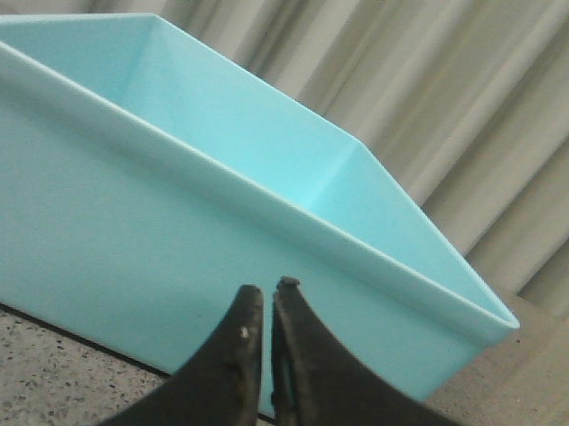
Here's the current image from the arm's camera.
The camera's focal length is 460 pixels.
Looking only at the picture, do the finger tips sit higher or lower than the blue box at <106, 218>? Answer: The finger tips are lower in the picture.
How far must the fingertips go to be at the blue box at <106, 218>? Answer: The fingertips are 8.6 centimeters from the blue box at <106, 218>.
